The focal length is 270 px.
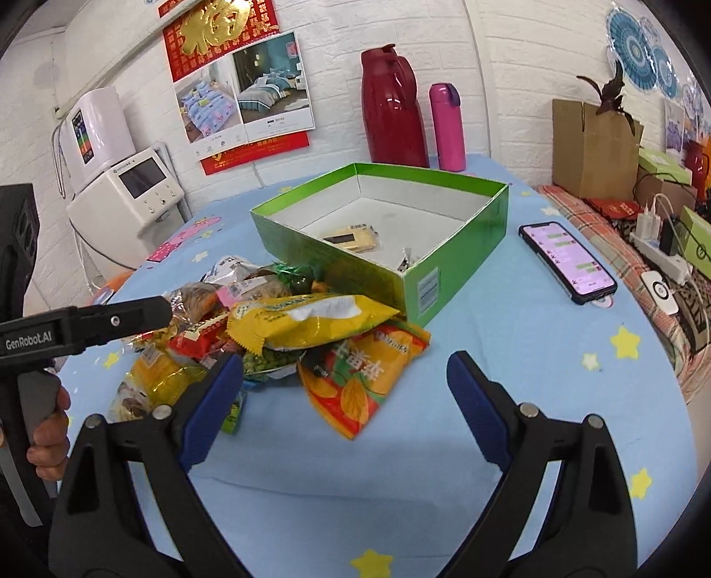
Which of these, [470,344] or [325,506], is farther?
[470,344]

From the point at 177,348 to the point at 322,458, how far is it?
17.0 centimetres

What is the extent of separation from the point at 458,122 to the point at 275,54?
46.4 centimetres

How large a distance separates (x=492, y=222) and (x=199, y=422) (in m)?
0.287

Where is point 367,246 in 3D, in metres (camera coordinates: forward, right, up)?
(0.327, 0.029, 0.040)

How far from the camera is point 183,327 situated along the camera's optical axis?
256mm

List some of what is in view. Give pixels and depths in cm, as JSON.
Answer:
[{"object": "green box", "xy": [444, 276], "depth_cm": 21.2}]

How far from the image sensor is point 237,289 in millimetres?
238

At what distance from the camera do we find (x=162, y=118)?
612 mm

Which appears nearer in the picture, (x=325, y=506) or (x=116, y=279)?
(x=325, y=506)

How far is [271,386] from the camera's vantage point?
0.679 feet

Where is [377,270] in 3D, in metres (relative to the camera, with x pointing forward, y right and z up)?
(0.190, 0.024, 0.007)

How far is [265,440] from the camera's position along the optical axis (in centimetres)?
16.8

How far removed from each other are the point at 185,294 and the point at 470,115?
0.707 meters

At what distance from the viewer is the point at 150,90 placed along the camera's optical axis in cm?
54.7

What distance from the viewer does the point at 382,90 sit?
0.457 meters

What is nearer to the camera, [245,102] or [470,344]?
[470,344]

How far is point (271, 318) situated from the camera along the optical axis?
0.138 meters
